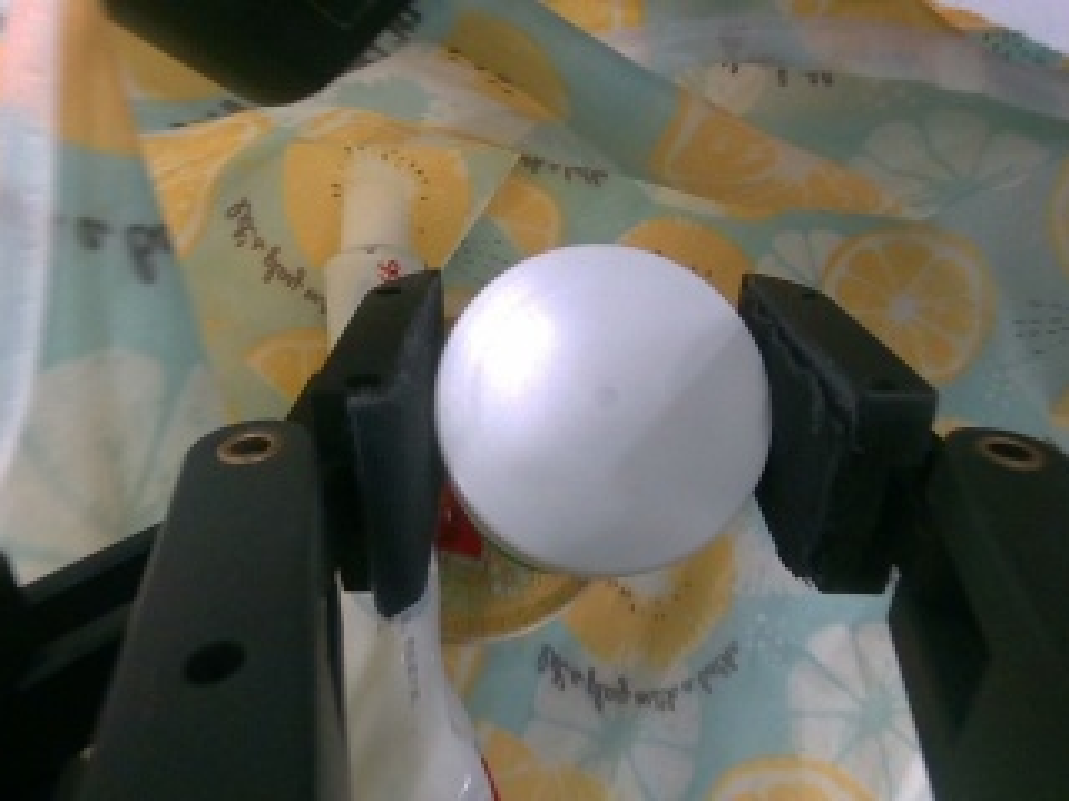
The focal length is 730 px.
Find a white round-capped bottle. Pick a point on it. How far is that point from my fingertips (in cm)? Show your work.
Where the fingertips would meet: at (572, 369), depth: about 10.8 cm
White round-capped bottle: at (602, 408), depth: about 7.6 cm
Forward = object depth - fingertip depth = 7.6 - 10.8 = -3.2 cm
Right of the fingertips: about 0.2 cm
Down from the fingertips: about 0.5 cm
Distance = sqrt(forward^2 + right^2 + down^2) = sqrt((-3.2)^2 + 0.2^2 + 0.5^2) = 3.2 cm
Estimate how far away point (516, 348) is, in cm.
7.9
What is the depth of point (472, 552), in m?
0.148
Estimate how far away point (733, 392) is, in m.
0.081
